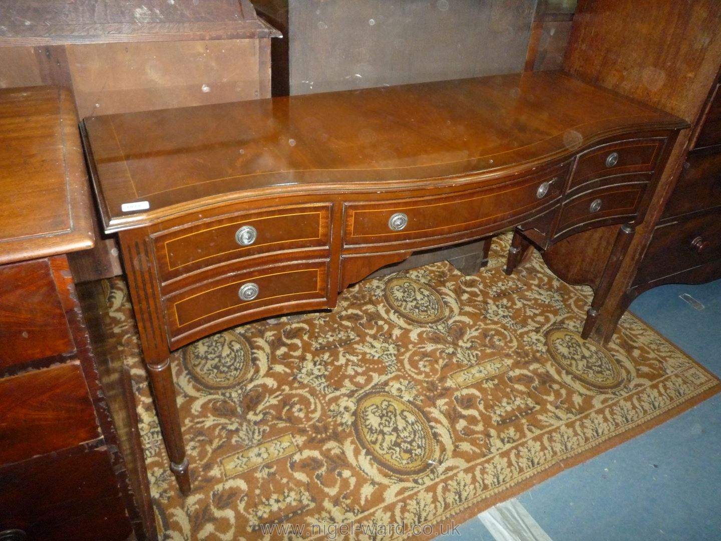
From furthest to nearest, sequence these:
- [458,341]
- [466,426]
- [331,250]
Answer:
[458,341]
[466,426]
[331,250]

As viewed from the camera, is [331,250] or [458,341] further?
[458,341]

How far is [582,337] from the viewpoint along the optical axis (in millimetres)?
2432

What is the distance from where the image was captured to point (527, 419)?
2.02m

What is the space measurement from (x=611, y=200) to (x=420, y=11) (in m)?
0.99

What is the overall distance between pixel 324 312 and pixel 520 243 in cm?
110

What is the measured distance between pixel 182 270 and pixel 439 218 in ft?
2.30

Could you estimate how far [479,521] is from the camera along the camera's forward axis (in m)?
1.69

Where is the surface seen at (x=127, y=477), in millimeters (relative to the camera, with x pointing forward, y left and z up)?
(1227, 552, -490)

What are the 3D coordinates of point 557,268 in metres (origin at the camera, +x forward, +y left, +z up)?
(2.61, -0.99, 0.01)

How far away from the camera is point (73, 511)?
1.20 m

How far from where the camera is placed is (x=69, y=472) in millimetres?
1144

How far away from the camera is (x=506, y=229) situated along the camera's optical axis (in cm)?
164

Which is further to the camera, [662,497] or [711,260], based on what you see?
[711,260]

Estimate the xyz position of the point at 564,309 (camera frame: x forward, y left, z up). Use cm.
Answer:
(259, -102, -19)

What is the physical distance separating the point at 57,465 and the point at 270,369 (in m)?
1.04

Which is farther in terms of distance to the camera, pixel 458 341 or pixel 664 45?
pixel 458 341

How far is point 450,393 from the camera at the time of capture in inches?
82.0

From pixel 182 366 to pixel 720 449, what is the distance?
215 cm

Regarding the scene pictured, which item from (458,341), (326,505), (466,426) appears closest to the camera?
(326,505)

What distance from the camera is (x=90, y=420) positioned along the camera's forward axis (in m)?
1.10

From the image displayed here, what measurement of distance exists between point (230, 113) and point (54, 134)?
0.52m

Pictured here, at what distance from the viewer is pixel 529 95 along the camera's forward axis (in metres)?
1.90
